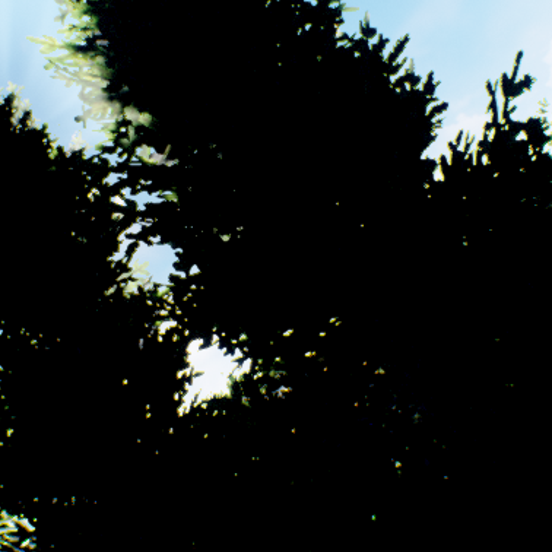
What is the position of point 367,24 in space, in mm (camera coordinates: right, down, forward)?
(1097, -3111, 5503)

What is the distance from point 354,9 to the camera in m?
5.79

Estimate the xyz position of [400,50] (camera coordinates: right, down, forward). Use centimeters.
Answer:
(112, -208, 417)

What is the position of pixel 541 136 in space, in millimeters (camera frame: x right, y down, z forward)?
(1582, -873, 2943)

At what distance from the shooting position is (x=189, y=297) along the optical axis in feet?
14.9

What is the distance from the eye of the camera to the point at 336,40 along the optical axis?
5674 millimetres

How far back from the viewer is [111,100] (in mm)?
5450

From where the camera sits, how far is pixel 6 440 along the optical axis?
6.02 m

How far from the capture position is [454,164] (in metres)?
4.16

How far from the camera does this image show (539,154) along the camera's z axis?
299 cm

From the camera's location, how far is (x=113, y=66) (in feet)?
16.1

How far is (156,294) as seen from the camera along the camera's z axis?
7.79 metres
